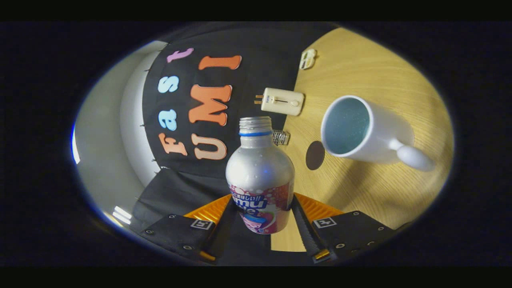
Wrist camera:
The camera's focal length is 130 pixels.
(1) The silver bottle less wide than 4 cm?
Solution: no
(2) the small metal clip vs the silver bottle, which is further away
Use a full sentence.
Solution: As for the small metal clip and the silver bottle, the farther away is the small metal clip.
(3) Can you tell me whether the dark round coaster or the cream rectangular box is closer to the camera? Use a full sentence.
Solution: Between the dark round coaster and the cream rectangular box, the lens is nearest to the dark round coaster.
